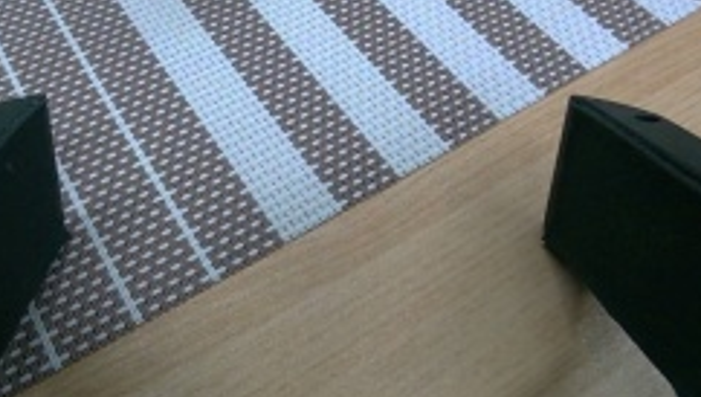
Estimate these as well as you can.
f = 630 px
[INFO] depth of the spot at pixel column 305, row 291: 9.4 cm.
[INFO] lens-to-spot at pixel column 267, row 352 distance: 8.9 cm.
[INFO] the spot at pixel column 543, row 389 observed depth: 9.2 cm.
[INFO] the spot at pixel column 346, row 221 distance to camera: 10.1 cm.
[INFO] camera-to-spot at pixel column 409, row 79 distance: 11.7 cm.
